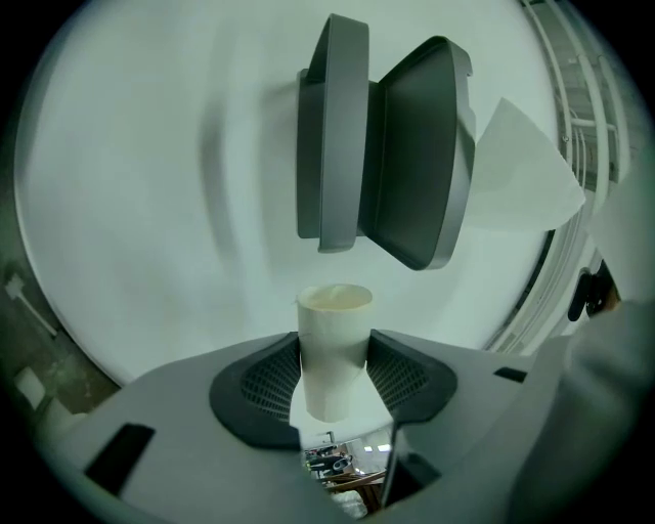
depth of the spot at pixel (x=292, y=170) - 0.130 m
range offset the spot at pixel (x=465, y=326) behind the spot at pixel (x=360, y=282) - 0.243 m
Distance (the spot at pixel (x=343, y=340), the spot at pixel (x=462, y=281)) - 0.369 m
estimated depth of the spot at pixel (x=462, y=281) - 0.290 m
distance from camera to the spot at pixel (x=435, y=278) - 0.251 m
